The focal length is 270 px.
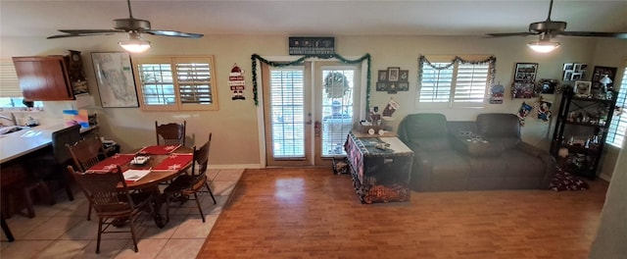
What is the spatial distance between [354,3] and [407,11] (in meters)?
0.71

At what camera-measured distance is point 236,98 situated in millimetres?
4363

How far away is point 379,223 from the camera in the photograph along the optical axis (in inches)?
123

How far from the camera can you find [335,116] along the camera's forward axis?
453 cm

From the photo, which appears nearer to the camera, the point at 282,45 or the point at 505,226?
the point at 505,226

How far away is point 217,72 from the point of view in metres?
4.23

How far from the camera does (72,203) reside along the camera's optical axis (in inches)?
138

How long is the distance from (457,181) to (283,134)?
2.79 meters

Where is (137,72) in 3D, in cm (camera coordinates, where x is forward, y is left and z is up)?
(420, 278, 91)

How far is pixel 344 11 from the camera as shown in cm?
316

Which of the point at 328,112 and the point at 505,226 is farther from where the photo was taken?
the point at 328,112

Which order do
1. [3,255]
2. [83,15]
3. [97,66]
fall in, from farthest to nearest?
[97,66] → [83,15] → [3,255]

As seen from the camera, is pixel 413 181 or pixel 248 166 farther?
pixel 248 166

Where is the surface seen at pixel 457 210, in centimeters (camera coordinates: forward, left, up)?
(338, -183, -103)

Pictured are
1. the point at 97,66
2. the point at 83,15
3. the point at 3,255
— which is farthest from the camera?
the point at 97,66

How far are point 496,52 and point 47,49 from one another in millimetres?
7026

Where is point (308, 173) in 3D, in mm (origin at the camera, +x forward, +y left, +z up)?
(4512, 92, -742)

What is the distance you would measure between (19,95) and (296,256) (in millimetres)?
5075

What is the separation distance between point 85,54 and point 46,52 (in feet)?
1.80

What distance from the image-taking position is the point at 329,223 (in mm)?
3121

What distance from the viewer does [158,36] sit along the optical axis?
4055mm

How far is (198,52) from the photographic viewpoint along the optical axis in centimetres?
413

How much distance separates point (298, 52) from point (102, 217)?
3.17 meters
